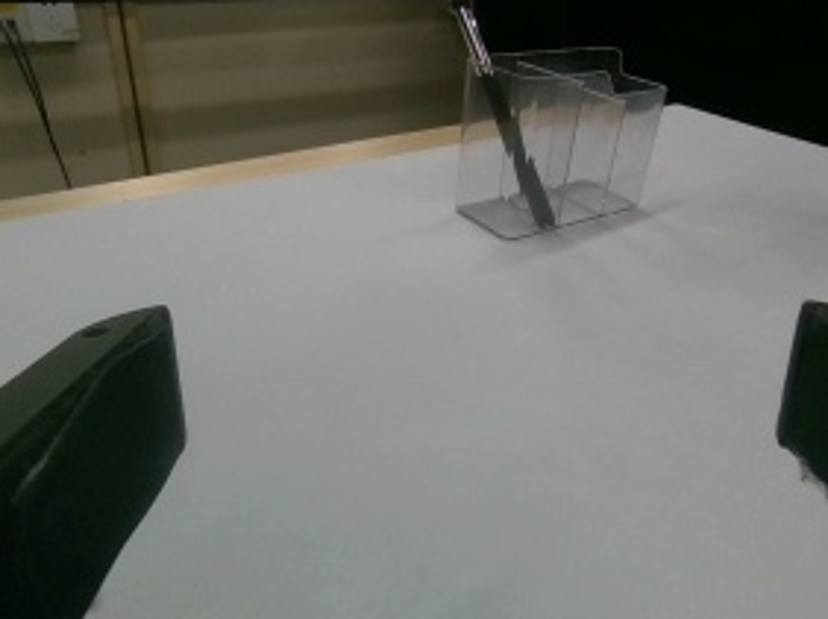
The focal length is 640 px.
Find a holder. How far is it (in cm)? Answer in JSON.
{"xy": [559, 142], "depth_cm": 38.1}
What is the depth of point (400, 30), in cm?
170.7
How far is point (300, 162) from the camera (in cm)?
55.5
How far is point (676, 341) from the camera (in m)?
0.314
